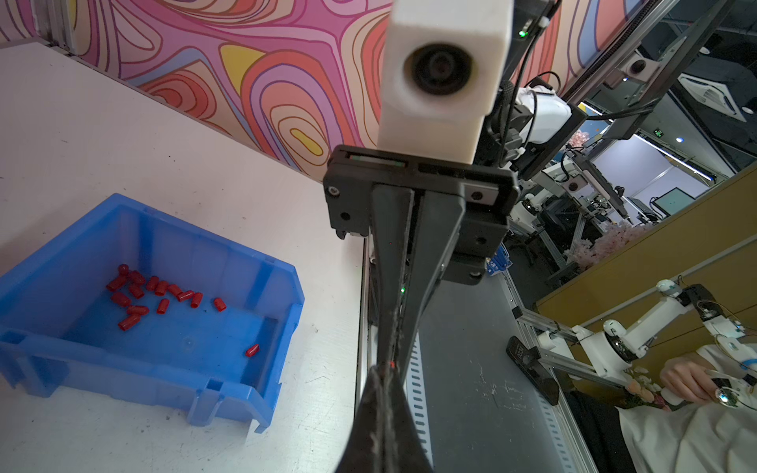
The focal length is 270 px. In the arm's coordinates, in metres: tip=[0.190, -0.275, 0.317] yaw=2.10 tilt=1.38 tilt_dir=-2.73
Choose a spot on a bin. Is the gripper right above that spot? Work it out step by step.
Bin: pixel (261, 261)
Going straight down, the gripper lands: below the picture
Gap right in the picture ≈ -0.056 m
Gap up in the picture ≈ 0.194 m
Picture right, in the arm's axes = (cos(yaw), sin(yaw)) = (cos(2.10), sin(2.10)) = (-0.505, 0.863)
Picture up, in the arm's axes = (-sin(yaw), cos(yaw)) = (-0.863, -0.505)
Move = gap right × picture right + gap up × picture up = -0.056 × (-0.505, 0.863) + 0.194 × (-0.863, -0.505) = (-0.139, -0.146) m
Target = tip + move = (0.190, -0.275) + (-0.139, -0.146) = (0.051, -0.421) m
Length of the move = √((-0.139)² + (-0.146)²) = 0.202 m
Lined up (within 0.02 m)? 0.202 ≥ 0.02, so no
